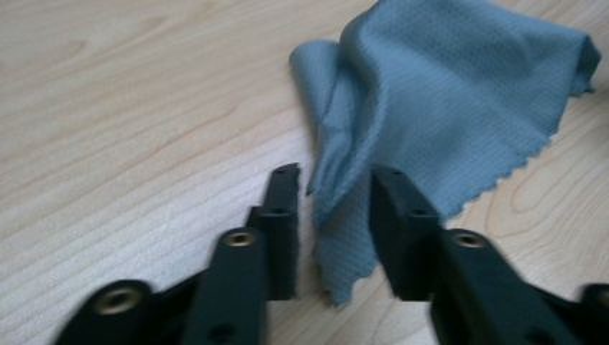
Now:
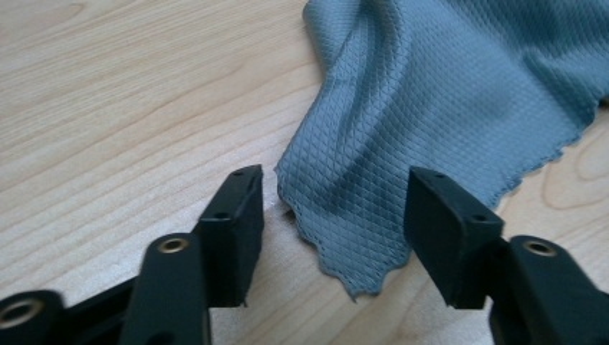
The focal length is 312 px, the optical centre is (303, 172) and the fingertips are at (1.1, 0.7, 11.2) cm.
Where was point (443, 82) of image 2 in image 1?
[414, 121]
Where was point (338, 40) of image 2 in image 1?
[324, 89]
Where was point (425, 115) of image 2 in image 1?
[400, 149]
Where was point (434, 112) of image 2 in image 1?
[406, 147]
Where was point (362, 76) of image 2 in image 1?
[353, 123]
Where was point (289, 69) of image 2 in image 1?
[277, 111]
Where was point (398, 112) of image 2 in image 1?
[381, 148]
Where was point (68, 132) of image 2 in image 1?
[79, 172]
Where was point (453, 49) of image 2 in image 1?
[423, 91]
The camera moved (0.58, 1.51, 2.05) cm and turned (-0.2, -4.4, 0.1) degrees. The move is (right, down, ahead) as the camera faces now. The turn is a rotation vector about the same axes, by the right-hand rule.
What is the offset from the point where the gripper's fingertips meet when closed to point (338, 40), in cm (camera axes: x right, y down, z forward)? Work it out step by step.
Match in image 1: (324, 89)
Lens distortion: small
Corrected for the turn = (324, 89) rotated by (0.2, 4.4, -0.1) degrees = (348, 87)
Shift in y = 87 − 40 = 47 px
Pixels from centre = 87 − 172 = -85 px
Depth = (focal length × move down − pixels from centre × move ahead) / shift = (312 × 1.51 − (-85) × 2.05) / 47 = (471.12 − (-174.25)) / 47 = 645.37 / 47 = 13.7 cm
Right of the camera = (x − centre x) × depth / focal length = (338 − 303) × 13.7 / 312 = 1.5 cm
Down from the camera = (y − centre y) × depth / focal length = (40 − 172) × 13.7 / 312 = -5.8 cm
Offset = (right, down, depth) − fingertips = (1.5, -5.8, 13.7) − (1.1, 0.7, 11.2) = (0.4, -6.5, 2.5) cm
Between the fingers? no
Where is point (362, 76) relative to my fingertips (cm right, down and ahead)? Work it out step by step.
Match in image 1: (353, 123)
Lens distortion: small
Corrected for the turn = (353, 123) rotated by (0.2, 4.4, -0.1) degrees = (378, 121)
Shift in y = 121 − 76 = 45 px
Pixels from centre = 121 − 172 = -51 px
Depth = (focal length × move down − pixels from centre × move ahead) / shift = (312 × 1.51 − (-51) × 2.05) / 45 = (471.12 − (-104.55)) / 45 = 575.67 / 45 = 12.8 cm
Right of the camera = (x − centre x) × depth / focal length = (362 − 303) × 12.8 / 312 = 2.4 cm
Down from the camera = (y − centre y) × depth / focal length = (76 − 172) × 12.8 / 312 = -3.9 cm
Offset = (right, down, depth) − fingertips = (2.4, -3.9, 12.8) − (1.1, 0.7, 11.2) = (1.3, -4.6, 1.6) cm
Between the fingers? no
